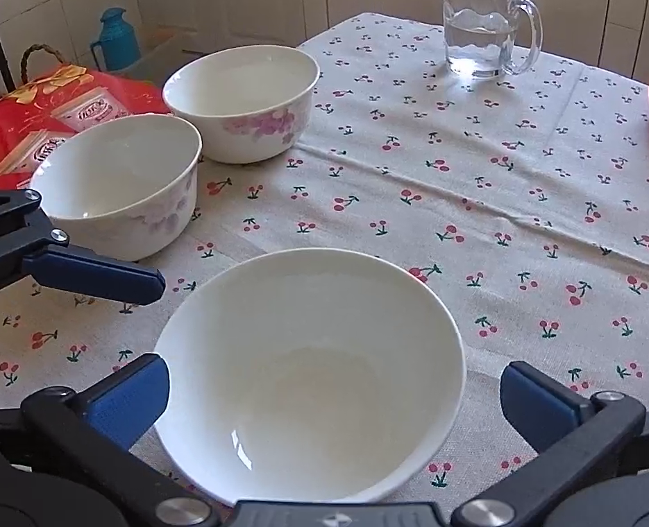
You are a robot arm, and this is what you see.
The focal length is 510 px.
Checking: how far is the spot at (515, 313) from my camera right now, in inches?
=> Somewhere near 9.9 inches.
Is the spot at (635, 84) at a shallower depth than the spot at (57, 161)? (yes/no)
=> No
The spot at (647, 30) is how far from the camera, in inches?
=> Approximately 34.6 inches.
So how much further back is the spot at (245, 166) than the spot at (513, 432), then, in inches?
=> 5.8 inches, approximately.
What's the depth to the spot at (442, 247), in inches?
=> That's 11.4 inches.
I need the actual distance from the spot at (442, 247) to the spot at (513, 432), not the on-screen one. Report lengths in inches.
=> I get 4.7 inches.
